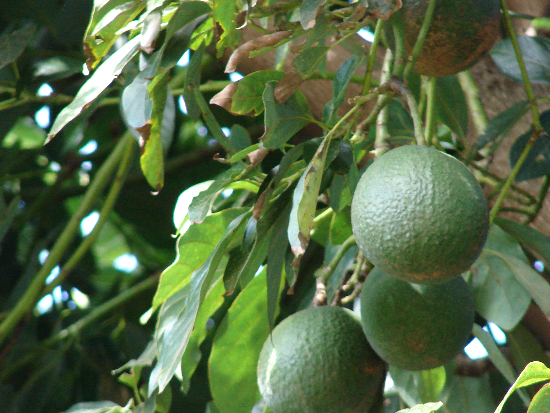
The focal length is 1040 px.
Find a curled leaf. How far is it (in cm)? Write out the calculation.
Position in the image: (254, 47)
Endpoints: (224, 68), (292, 30)
Size in the image = sqrt((292 - 224)**2 + (68 - 30)**2) = 78 px
True size ~ 5.3 cm
Distance from the camera = focal length * true size / size in the image = 1040 * 5.3 / 78 = 70.7 cm
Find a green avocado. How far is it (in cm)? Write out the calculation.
Position in the image: (420, 215)
Endpoints: (370, 166), (470, 265)
Size in the image = sqrt((470 - 370)**2 + (265 - 166)**2) = 141 px
True size ~ 8.8 cm
Distance from the camera = focal length * true size / size in the image = 1040 * 8.8 / 141 = 64.9 cm
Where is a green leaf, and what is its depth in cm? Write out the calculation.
Position in the image: (187, 318)
Endpoints: (149, 391), (241, 209)
Size in the image = sqrt((241 - 149)**2 + (391 - 209)**2) = 204 px
True size ~ 13.4 cm
Distance from the camera = focal length * true size / size in the image = 1040 * 13.4 / 204 = 68.3 cm
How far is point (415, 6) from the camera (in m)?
0.71
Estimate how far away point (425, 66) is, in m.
0.74
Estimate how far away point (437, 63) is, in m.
0.73
